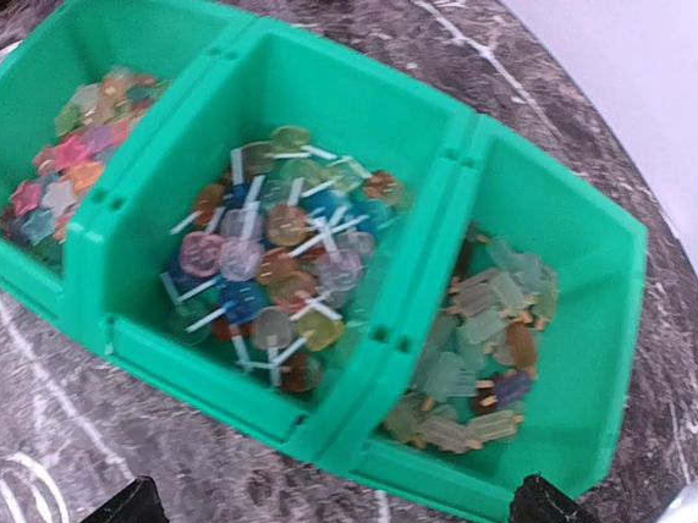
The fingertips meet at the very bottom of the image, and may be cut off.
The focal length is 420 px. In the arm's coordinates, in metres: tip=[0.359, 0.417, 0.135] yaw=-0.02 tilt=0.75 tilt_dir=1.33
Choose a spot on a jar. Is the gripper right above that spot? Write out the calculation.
Jar: pixel (6, 513)
Where the gripper would land: (300, 464)
Offset right in the image: about -0.170 m
Offset up in the image: about -0.051 m
Image right, in the arm's axes = (cos(yaw), sin(yaw)) = (cos(-0.02), sin(-0.02)) = (1.000, -0.020)
Image up, in the arm's axes = (-sin(yaw), cos(yaw)) = (0.020, 1.000)
Move = offset right * image right + offset up * image up = -0.170 * (1.000, -0.020) + (-0.051) * (0.020, 1.000) = (-0.171, -0.048) m
New position = tip + move = (0.359, 0.417) + (-0.171, -0.048) = (0.188, 0.369) m
Distance to move = sqrt((-0.171)^2 + (-0.048)^2) = 0.178 m
Lined up (within 0.02 m)? 0.178 >= 0.02, so no
